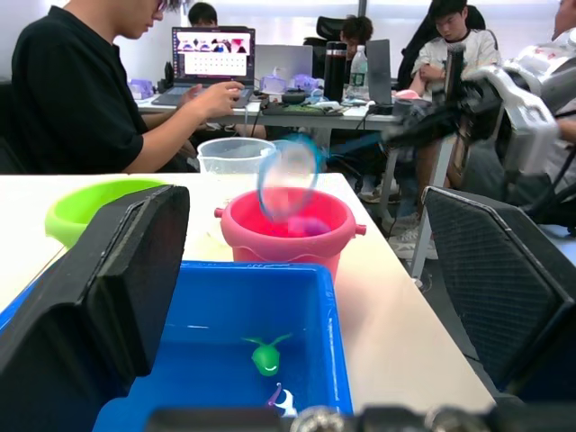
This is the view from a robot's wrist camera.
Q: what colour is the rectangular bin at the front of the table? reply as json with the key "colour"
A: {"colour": "blue"}
Q: So how far away from us is the open laptop seen at (214, 56) in this picture?
A: about 144.6 centimeters
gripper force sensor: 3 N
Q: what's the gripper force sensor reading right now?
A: 3 N
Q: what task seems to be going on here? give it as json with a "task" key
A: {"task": "sorting small toys into containers"}
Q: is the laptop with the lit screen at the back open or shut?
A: it's open.
